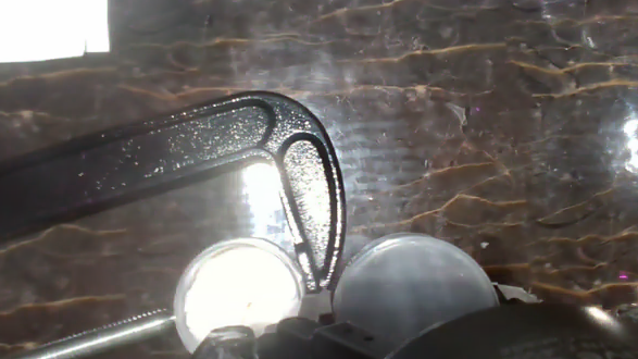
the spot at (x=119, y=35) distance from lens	327 millimeters
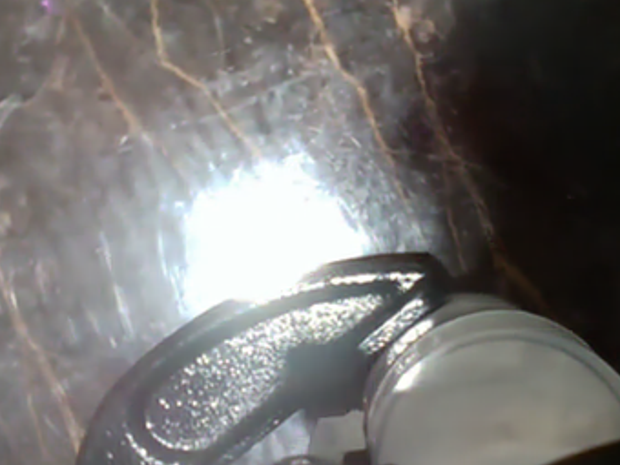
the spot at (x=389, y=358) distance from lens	232 millimeters
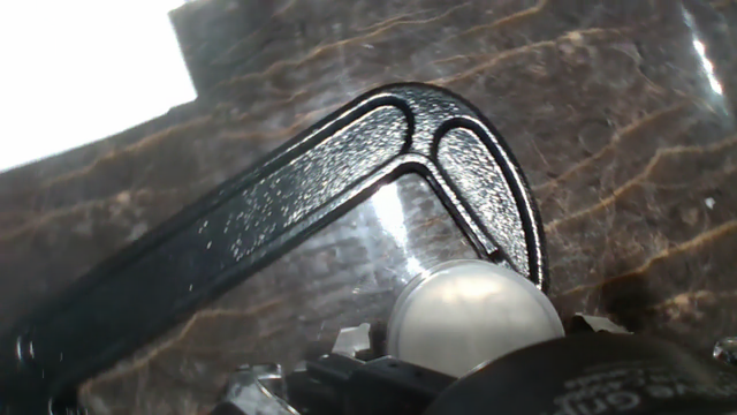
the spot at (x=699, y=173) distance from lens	274 millimeters
